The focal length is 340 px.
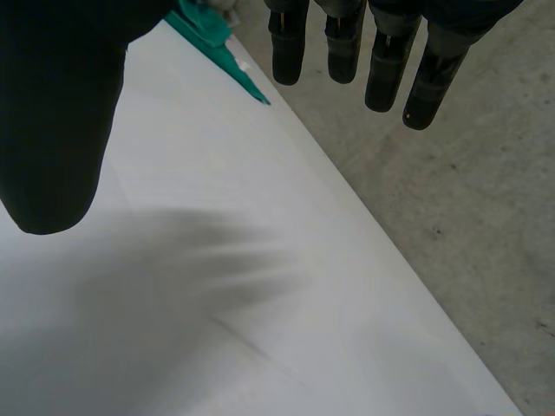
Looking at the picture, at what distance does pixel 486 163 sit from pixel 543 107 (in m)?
0.115

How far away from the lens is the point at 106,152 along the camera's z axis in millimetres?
223

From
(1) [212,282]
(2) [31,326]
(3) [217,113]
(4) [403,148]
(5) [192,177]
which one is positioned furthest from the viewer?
(4) [403,148]

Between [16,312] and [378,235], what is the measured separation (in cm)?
55.1

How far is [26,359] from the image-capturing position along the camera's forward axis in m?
0.121

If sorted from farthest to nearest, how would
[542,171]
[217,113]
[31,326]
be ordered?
[542,171]
[217,113]
[31,326]

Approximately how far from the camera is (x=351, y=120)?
0.711 meters

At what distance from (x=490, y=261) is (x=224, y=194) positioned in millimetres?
495

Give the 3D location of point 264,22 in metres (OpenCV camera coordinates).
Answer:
(-0.024, -0.456, 0.849)

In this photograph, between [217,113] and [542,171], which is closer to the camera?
[217,113]

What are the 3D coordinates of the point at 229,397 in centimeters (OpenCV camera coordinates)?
(-2.3, 9.6, 17.0)

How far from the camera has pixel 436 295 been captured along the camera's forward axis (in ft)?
1.987

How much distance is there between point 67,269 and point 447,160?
61.8cm

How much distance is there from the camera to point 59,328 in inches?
5.32

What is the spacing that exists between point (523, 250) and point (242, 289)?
20.53 inches

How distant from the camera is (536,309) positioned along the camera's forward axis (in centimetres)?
52.9

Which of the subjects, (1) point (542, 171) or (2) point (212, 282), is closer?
(2) point (212, 282)

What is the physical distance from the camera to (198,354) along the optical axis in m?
0.174

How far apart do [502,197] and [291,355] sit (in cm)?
51.0

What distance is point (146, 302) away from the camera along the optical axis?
0.562ft

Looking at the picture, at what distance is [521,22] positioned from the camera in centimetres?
55.8

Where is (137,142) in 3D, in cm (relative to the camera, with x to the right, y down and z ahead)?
(-10.3, -4.7, 25.6)

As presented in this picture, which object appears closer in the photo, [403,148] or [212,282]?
[212,282]
